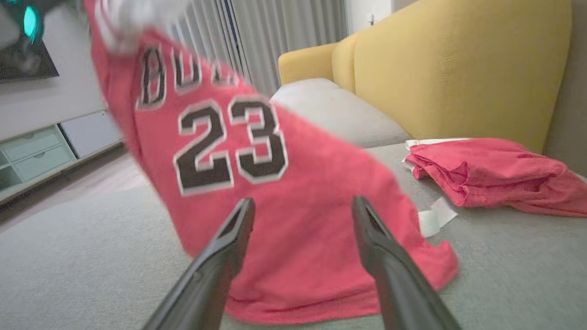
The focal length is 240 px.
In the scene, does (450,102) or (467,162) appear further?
(450,102)

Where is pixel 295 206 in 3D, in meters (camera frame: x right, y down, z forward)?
(0.002, 0.036, 0.204)

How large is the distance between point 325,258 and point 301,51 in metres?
2.865

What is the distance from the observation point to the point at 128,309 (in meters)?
0.216

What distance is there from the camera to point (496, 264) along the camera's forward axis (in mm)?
192

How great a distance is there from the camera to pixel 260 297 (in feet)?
0.643

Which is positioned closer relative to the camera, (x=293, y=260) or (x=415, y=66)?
(x=293, y=260)

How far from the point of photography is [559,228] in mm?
212

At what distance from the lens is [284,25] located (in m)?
3.447

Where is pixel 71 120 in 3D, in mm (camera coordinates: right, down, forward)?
(-1898, -382, 2060)

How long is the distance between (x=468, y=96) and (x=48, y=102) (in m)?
3.203

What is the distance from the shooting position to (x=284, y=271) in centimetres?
20.2

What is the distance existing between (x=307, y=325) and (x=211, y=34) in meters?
4.061

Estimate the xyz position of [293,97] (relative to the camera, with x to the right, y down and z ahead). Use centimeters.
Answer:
(-0.3, -40.2, 146.1)

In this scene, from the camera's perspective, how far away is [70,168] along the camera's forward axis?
7.529 ft

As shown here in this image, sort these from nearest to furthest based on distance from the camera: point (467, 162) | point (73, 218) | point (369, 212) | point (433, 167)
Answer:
point (369, 212) < point (467, 162) < point (433, 167) < point (73, 218)

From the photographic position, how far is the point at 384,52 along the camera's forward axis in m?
0.911

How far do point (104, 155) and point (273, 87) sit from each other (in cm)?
236.3

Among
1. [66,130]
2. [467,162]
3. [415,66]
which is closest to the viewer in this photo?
[467,162]

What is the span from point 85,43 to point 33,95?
96.1cm

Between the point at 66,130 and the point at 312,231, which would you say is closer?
the point at 312,231

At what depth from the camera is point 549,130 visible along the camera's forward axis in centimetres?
57.7

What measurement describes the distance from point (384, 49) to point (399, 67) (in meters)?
0.193
